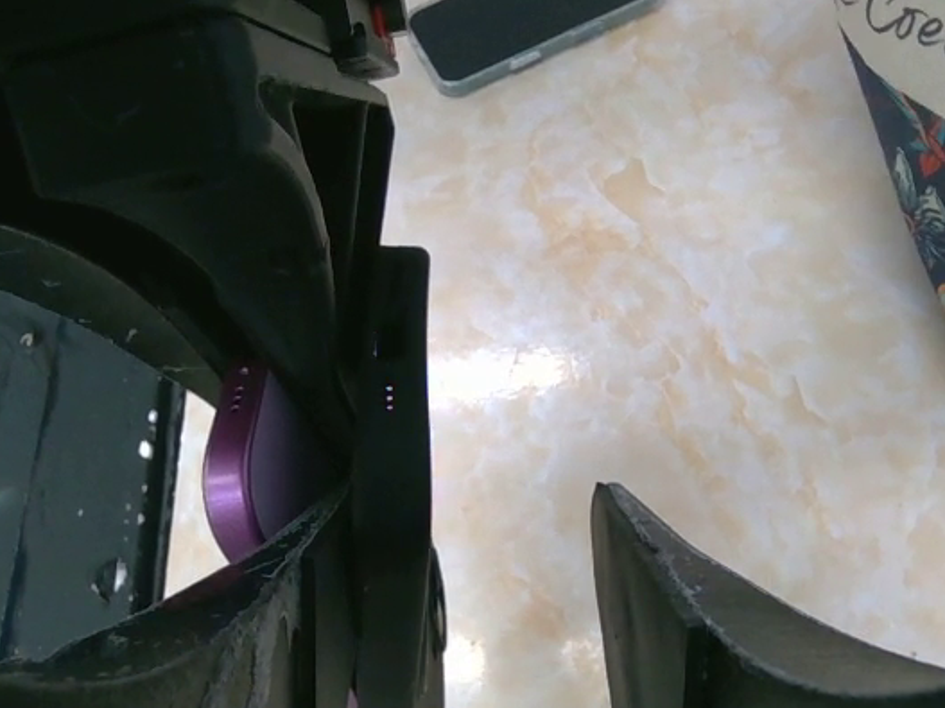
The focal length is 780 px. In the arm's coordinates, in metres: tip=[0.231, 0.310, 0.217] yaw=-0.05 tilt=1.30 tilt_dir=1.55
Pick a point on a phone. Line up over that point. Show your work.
Phone: pixel (540, 6)
Going straight down, the gripper lands at: (534, 643)
Offset right in the image ≈ 0.013 m
Offset up in the image ≈ 0.367 m
Image right, in the arm's axes = (cos(yaw), sin(yaw)) = (cos(-0.05), sin(-0.05)) = (0.999, -0.050)
Image up, in the arm's axes = (-sin(yaw), cos(yaw)) = (0.050, 0.999)
Move = offset right × image right + offset up × image up = 0.013 × (0.999, -0.050) + 0.367 × (0.050, 0.999) = (0.031, 0.366) m
Target = tip + move = (0.231, 0.310) + (0.031, 0.366) = (0.262, 0.676) m
Length of the move = √(0.031² + 0.366²) = 0.367 m
Lined up before the move (within 0.02 m)? 0.367 ≥ 0.02, so no
